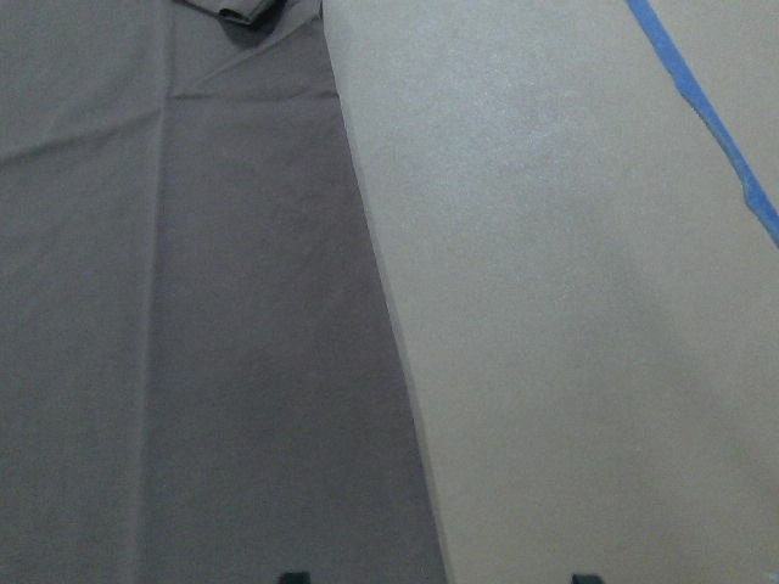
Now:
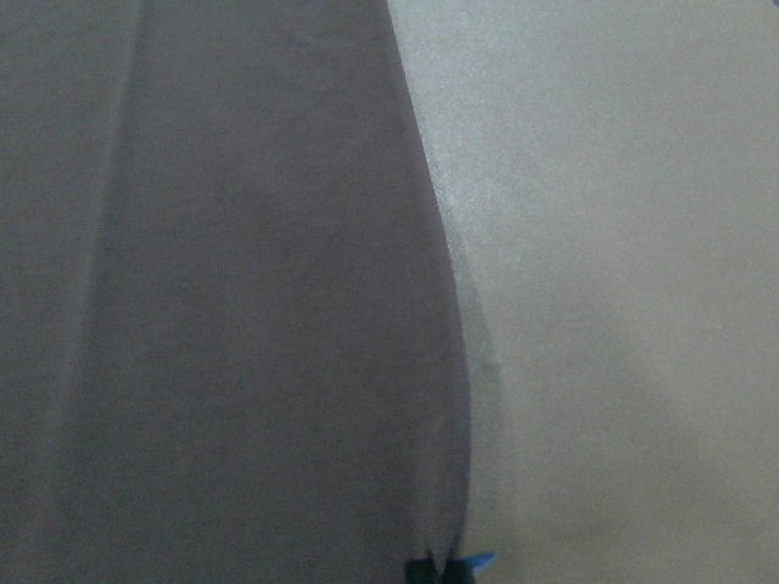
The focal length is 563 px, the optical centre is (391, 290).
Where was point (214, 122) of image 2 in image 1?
[223, 291]
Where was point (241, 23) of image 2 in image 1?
[237, 195]
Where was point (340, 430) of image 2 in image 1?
[331, 554]
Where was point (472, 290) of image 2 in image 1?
[427, 430]
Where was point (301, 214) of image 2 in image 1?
[294, 371]
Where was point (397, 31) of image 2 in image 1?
[362, 190]
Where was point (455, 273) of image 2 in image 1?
[414, 416]
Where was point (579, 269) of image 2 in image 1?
[512, 407]
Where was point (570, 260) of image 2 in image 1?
[504, 400]
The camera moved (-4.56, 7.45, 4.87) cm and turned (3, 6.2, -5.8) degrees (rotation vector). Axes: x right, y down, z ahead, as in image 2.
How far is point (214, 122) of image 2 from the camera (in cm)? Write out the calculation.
In image 1: (223, 291)
Lens distortion: small
With the camera's turn undone = (223, 291) rotated by (-3, -6.2, 5.8) degrees = (153, 300)
Parallax in y = 300 − 122 = 178 px
Pixels from centre = 300 − 290 = 10 px
Depth = (focal length × move down − pixels from centre × move ahead) ÷ parallax = (563 × 7.45 − 10 × 4.87) ÷ 178 = (4194.35 − 48.7) ÷ 178 = 4145.65 ÷ 178 = 23.3 cm
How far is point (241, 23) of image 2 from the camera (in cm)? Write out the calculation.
In image 1: (237, 195)
Lens distortion: small
With the camera's turn undone = (237, 195) rotated by (-3, -6.2, 5.8) degrees = (180, 204)
Parallax in y = 204 − 23 = 181 px
Pixels from centre = 204 − 290 = -86 px
Depth = (focal length × move down − pixels from centre × move ahead) ÷ parallax = (563 × 7.45 − (-86) × 4.87) ÷ 181 = (4194.35 − (-418.82)) ÷ 181 = 4613.17 ÷ 181 = 25.5 cm
